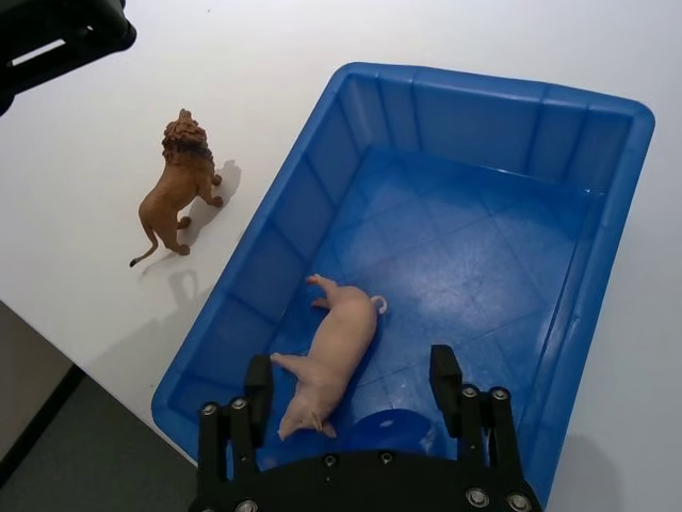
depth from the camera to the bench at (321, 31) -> Approx. 40.2 centimeters.
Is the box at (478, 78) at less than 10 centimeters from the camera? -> No.
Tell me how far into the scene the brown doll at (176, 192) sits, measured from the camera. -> Approx. 30.8 centimeters.
